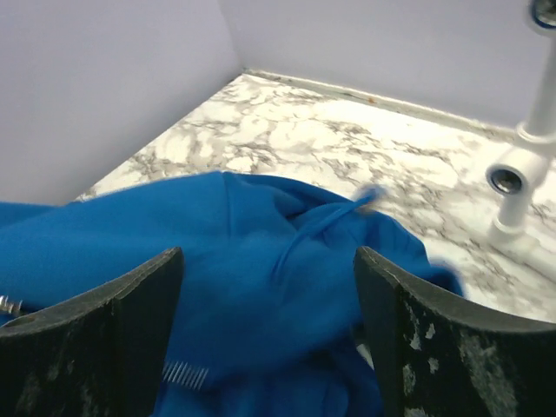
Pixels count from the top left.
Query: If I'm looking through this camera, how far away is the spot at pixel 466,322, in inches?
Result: Its depth is about 2.5 inches.
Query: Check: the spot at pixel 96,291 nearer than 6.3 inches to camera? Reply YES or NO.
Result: YES
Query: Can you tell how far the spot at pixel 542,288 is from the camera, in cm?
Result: The spot at pixel 542,288 sits about 37.3 centimetres away.
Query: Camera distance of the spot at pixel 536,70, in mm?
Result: The depth is 471 millimetres.
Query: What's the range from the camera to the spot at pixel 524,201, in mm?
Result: Estimated at 340 millimetres.
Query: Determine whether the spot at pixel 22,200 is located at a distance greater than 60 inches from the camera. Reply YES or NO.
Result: NO
